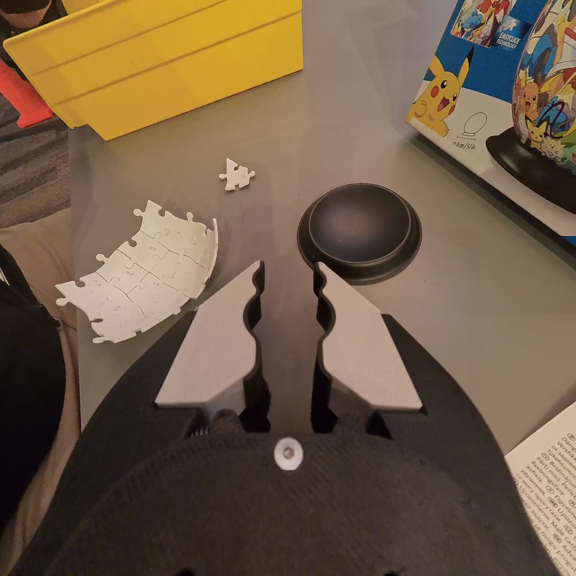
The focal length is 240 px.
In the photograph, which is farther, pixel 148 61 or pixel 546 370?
pixel 148 61

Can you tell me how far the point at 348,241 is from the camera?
172 mm

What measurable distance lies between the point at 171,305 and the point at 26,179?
230.3 centimetres

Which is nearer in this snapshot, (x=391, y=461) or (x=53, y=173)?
(x=391, y=461)

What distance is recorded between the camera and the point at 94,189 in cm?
27.2

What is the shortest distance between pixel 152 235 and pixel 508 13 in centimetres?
26.7

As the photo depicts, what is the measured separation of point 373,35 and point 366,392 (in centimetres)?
41.8

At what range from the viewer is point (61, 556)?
37mm

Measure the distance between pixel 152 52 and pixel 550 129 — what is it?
1.109ft

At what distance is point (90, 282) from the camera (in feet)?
0.597

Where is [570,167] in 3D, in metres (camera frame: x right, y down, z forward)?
(0.153, -0.065, 0.131)

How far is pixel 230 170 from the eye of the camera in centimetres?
24.0

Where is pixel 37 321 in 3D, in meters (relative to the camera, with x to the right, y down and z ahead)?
(-0.231, 0.031, 0.222)

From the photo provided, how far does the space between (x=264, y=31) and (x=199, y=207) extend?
0.202 metres

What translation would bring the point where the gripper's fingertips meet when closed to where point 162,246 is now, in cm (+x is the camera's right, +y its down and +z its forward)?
(-10.7, -2.0, 5.2)

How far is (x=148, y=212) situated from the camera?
19.8 cm

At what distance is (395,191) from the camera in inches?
7.72

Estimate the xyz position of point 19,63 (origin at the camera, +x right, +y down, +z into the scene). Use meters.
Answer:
(-0.251, -0.210, 0.226)

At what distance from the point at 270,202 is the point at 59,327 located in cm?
23.7

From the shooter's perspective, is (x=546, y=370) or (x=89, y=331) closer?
(x=546, y=370)

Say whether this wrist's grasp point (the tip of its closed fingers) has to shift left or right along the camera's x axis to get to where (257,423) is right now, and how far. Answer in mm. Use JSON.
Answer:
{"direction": "left", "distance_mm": 19}

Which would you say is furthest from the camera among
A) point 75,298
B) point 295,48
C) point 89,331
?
point 295,48

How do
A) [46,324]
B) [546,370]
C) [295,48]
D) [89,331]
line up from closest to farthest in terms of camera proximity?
[546,370] → [89,331] → [46,324] → [295,48]

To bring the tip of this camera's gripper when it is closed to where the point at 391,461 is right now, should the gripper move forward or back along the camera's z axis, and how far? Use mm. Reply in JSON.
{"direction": "back", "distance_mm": 104}

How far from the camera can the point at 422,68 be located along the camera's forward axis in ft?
0.830

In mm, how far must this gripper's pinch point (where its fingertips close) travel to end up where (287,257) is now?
38

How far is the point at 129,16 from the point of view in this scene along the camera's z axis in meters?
0.218
